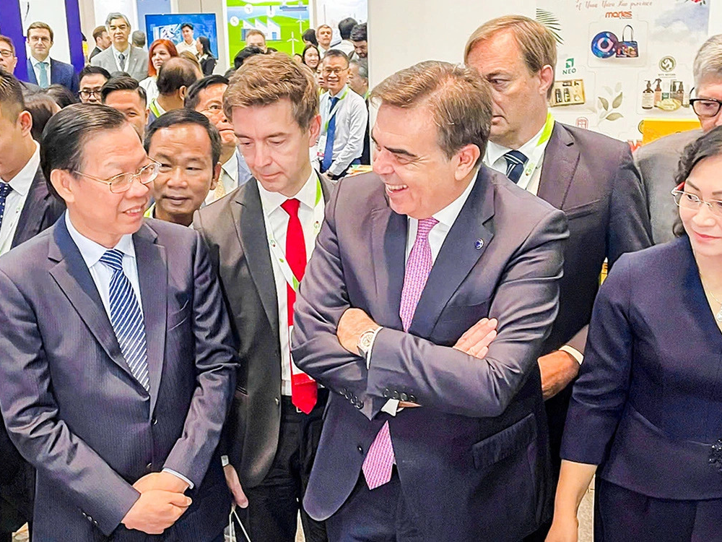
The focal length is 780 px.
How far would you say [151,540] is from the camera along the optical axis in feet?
6.71

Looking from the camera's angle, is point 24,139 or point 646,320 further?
point 24,139

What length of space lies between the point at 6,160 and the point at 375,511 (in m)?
1.80

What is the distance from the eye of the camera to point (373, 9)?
605cm

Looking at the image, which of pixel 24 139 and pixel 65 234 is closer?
pixel 65 234

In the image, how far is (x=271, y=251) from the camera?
7.35 feet

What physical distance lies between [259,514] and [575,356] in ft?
3.46

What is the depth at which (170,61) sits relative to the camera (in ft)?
19.2

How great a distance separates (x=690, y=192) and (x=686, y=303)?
10.3 inches

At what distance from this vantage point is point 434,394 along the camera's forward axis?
1.70 meters

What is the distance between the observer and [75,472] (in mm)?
1920

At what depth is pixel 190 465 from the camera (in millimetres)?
2018

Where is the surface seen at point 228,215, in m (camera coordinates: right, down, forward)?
(-0.38, -0.16, 2.27)

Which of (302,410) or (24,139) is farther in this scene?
(24,139)

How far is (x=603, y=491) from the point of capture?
6.69ft

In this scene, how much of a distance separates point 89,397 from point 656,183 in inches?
70.4

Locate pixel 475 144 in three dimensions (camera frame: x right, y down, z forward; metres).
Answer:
(0.27, -0.30, 1.87)

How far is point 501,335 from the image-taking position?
1.78 metres

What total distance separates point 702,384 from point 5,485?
231 cm

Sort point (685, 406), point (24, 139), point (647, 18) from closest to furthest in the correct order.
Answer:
point (685, 406)
point (24, 139)
point (647, 18)

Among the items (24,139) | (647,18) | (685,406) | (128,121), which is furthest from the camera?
(647,18)

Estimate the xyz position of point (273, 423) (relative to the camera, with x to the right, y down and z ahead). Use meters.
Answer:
(-0.25, 0.43, 2.21)

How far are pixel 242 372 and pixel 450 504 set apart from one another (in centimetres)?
73
